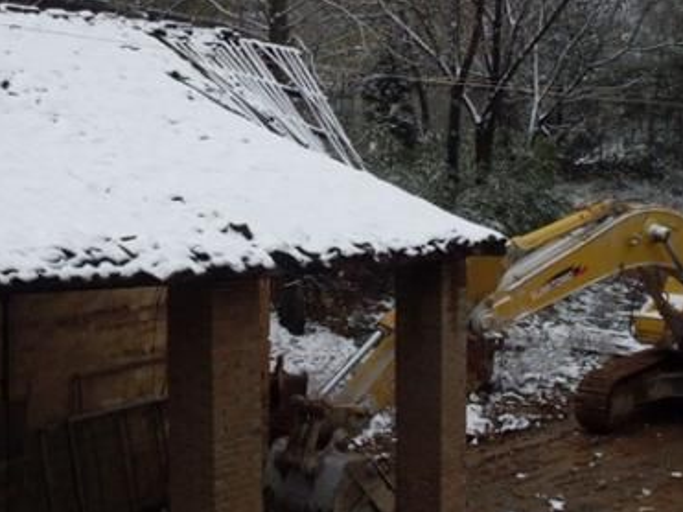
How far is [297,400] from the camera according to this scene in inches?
409

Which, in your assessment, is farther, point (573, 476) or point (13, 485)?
point (573, 476)

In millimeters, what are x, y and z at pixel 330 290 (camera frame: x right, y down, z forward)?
(-205, 628, 20322)

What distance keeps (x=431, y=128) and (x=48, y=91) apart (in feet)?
69.4

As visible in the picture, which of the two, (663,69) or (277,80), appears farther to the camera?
(663,69)

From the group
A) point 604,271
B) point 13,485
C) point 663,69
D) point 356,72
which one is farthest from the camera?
point 663,69

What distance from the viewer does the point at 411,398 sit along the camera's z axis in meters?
9.20

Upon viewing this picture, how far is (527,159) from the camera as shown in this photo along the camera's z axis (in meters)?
22.0

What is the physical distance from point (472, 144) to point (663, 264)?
13.3 m

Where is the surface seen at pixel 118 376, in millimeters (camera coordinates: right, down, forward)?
(-2219, 1198, 10960)

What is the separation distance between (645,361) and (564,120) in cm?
2351

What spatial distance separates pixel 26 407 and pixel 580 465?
6.71 metres

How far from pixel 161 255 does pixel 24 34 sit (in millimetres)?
4502

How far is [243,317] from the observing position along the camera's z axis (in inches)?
295

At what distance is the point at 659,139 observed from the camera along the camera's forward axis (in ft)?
140

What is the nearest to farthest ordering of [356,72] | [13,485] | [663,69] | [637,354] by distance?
[13,485] < [637,354] < [356,72] < [663,69]

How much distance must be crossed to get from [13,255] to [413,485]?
454 centimetres

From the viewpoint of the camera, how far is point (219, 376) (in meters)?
7.38

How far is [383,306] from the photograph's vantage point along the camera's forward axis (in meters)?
20.6

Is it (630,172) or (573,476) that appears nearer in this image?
(573,476)

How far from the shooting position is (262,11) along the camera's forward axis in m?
22.1

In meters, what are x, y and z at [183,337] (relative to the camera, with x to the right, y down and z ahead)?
(-1.08, 0.55, 7.46)

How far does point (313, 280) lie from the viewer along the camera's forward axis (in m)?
19.8
